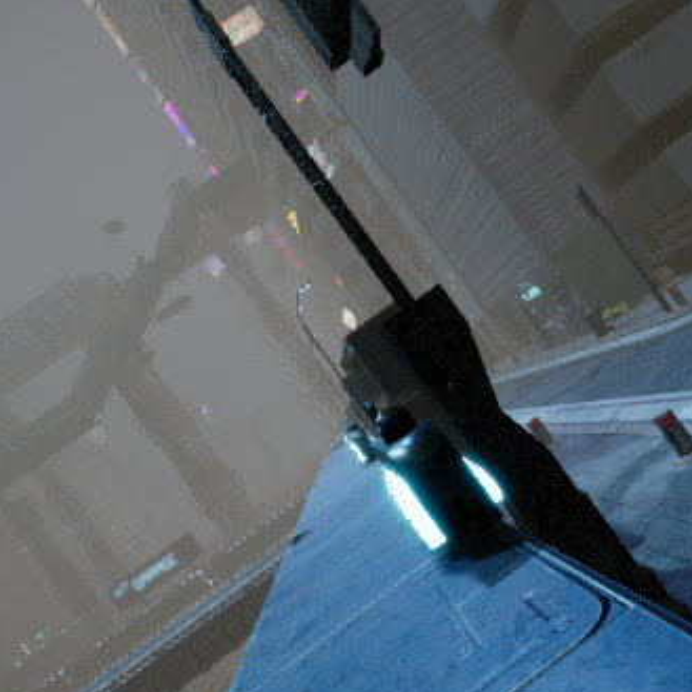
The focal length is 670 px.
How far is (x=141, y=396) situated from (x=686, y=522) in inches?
2466

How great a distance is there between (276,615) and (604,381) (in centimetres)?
1278

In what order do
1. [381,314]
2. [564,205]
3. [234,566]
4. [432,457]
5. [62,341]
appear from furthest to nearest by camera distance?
[62,341], [234,566], [564,205], [381,314], [432,457]

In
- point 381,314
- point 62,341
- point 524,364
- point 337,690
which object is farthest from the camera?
point 62,341

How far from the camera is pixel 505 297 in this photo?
28.8 meters

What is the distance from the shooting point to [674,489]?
686 cm

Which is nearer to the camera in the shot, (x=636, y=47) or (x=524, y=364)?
(x=636, y=47)

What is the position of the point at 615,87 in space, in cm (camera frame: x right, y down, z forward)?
(772, -728, 1970)

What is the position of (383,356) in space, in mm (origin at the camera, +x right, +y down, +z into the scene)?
(693, 238, 12026)

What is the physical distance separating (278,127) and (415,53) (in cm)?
2023

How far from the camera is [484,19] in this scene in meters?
23.6

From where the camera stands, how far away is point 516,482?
5.13m

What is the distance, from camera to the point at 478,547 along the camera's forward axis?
209 centimetres

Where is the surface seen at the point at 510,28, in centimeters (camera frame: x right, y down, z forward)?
(558, -1058, 2356)

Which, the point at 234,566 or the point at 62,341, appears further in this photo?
the point at 62,341

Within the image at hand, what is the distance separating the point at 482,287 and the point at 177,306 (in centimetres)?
4869

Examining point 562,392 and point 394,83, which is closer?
point 562,392

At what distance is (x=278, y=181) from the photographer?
5453 centimetres

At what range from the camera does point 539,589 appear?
58.8 inches

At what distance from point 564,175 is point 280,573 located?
71.5 feet

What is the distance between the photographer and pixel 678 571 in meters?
5.30

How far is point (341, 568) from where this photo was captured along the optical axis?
127 inches

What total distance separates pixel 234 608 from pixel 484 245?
56.0 feet
